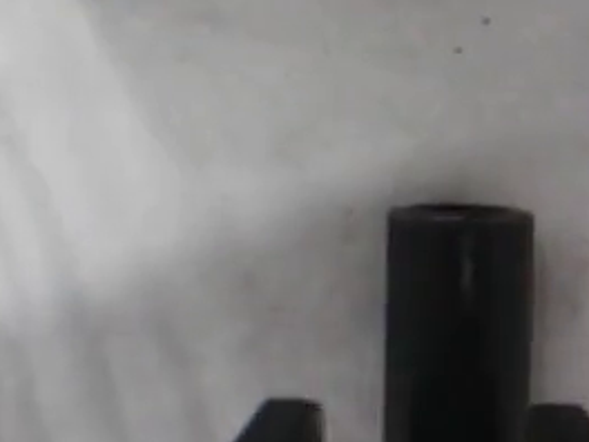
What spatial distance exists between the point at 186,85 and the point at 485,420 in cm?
5.4

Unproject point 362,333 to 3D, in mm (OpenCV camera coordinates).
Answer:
(9, 14, 139)

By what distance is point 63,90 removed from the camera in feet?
0.45

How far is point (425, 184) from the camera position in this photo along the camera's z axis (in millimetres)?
137

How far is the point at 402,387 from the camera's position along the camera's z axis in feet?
0.42

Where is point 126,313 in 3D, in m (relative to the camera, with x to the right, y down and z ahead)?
(-0.020, 0.011, 0.139)

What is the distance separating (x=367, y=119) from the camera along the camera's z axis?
5.37 inches

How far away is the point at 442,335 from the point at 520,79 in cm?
3.5

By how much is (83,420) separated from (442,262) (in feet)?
0.16

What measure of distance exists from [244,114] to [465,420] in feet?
0.15

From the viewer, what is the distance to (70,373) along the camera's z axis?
140 mm

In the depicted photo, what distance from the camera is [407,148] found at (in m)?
0.14

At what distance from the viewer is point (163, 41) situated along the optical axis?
5.33 inches

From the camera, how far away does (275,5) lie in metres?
0.14

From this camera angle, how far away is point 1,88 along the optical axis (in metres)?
0.14

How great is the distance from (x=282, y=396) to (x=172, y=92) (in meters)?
0.04

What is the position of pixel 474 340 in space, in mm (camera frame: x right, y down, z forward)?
(20, 14, 124)
